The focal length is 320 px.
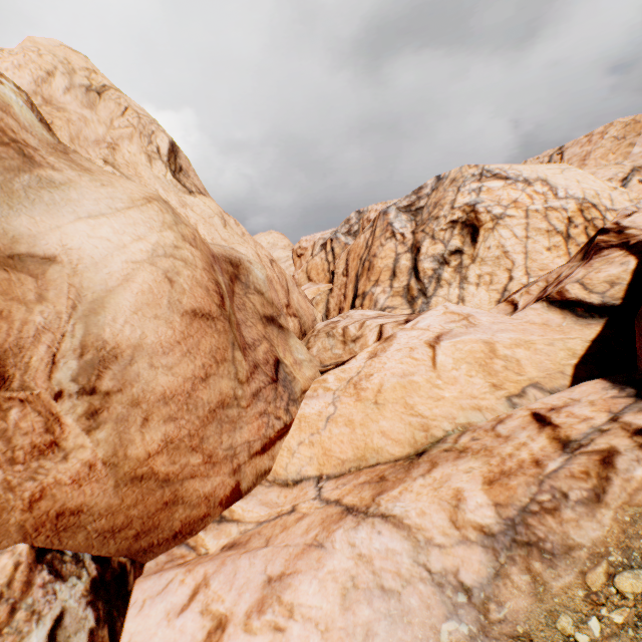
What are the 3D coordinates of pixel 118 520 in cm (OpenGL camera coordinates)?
(-341, -336, -541)

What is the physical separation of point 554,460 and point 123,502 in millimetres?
6774

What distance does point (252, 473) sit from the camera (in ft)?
24.8

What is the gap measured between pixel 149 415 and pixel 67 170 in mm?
5005

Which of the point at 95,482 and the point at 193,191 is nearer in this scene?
the point at 95,482

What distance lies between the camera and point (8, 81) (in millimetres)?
6094

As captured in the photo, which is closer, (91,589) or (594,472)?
(594,472)

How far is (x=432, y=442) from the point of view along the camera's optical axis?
712cm

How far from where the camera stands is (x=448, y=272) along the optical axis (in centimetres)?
2008

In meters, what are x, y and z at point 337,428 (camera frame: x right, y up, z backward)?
(0.42, -2.72, -8.11)

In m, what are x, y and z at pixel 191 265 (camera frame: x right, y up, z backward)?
(-2.69, 1.15, -6.64)

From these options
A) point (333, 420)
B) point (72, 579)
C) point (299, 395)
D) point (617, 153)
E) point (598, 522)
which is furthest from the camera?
point (617, 153)

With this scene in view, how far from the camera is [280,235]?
62031mm

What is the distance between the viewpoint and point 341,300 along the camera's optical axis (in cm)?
3019

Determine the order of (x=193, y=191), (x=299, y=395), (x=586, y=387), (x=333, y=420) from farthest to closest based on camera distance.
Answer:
(x=193, y=191) → (x=299, y=395) → (x=333, y=420) → (x=586, y=387)

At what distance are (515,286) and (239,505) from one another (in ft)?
57.5

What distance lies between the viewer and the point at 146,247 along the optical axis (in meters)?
5.99

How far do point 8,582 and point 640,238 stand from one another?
1489cm

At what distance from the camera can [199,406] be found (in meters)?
6.27

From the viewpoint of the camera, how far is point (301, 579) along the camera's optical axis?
16.4 ft

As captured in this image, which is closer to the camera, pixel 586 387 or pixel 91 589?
pixel 91 589

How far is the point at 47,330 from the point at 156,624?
15.6 ft

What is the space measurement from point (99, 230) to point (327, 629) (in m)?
7.29
